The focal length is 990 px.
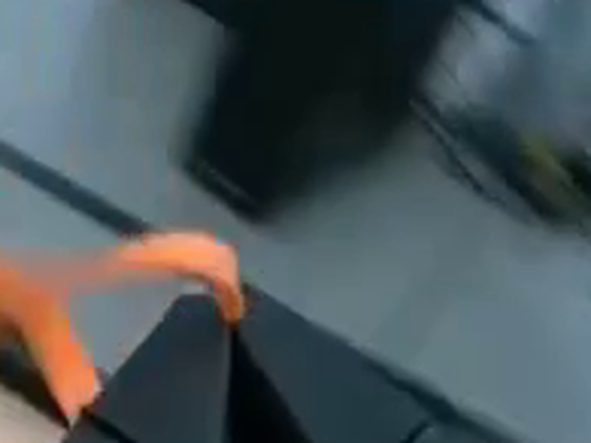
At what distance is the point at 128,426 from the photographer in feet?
0.240

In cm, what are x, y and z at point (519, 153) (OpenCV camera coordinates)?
(54.5, -17.4, 258.3)

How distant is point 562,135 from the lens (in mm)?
2719

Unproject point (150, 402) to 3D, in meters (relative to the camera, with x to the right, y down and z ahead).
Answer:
(-0.012, 0.014, 0.078)

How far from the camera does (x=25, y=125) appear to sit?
1933 mm

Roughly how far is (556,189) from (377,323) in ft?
2.730

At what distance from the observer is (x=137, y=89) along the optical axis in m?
2.187

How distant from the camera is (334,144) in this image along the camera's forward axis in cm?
201.0

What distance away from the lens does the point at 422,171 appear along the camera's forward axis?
2.396 meters

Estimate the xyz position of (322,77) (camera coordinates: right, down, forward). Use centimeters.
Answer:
(4.2, -25.8, 177.9)

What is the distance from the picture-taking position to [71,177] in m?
1.859

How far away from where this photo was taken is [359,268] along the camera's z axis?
200.2 centimetres

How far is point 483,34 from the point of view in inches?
104.05
